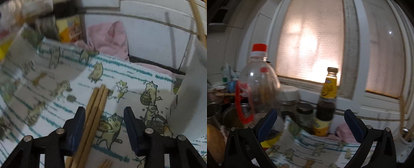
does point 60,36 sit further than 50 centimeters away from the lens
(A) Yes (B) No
B
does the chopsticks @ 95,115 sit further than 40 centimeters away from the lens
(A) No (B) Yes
A
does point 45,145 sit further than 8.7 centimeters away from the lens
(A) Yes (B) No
B
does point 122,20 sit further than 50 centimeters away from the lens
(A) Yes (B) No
B
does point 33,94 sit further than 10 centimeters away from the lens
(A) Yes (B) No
A
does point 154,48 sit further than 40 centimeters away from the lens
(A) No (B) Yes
A
